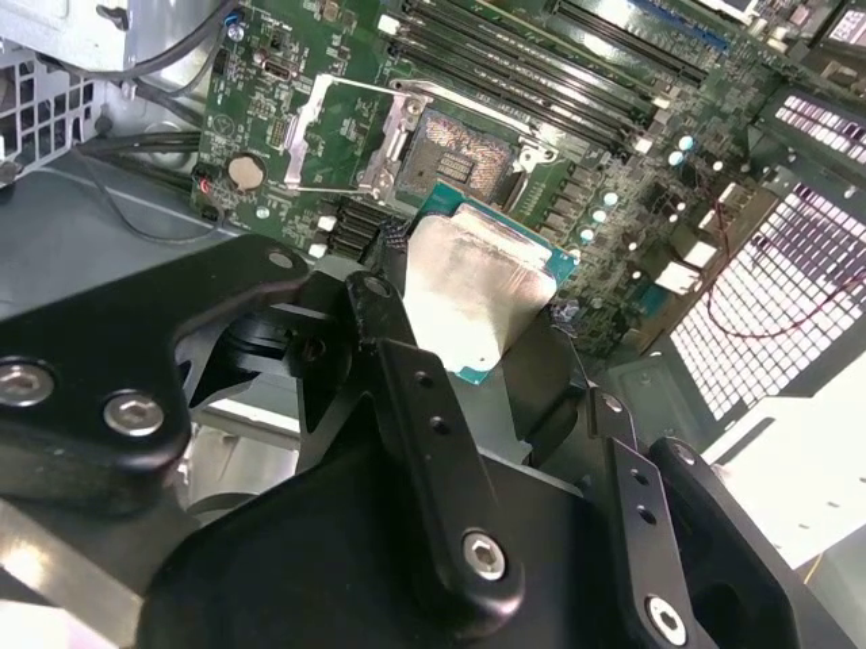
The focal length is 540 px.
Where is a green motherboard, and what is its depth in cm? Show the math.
Pixel: (593, 121)
Edge pixels: (234, 31), (714, 203)
Apparent size = √((714 − 234)² + (203 − 31)²) = 510 px
Real size ≈ 28.4 cm
Distance = focal length × real size ÷ apparent size = 540 × 28.4 ÷ 510 = 30.1 cm
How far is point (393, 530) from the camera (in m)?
0.068
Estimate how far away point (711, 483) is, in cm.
10.3
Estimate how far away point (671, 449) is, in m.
0.109
